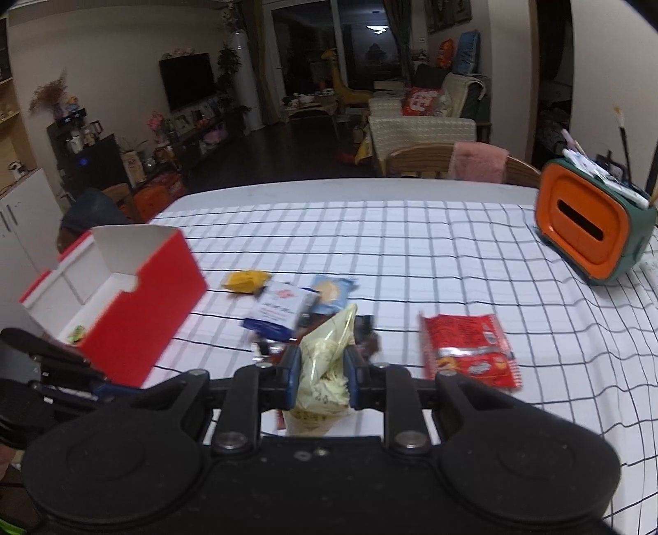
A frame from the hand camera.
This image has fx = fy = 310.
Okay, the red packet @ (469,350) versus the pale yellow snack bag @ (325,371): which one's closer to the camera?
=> the pale yellow snack bag
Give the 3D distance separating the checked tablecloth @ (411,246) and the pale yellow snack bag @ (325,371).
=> 35.7 centimetres
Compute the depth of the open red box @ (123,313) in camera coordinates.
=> 29.1 centimetres
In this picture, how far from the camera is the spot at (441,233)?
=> 46.6 centimetres
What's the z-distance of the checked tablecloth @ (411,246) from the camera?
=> 45.3 centimetres
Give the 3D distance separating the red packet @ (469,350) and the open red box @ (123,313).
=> 36.7 centimetres
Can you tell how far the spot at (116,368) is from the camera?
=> 27.9 centimetres
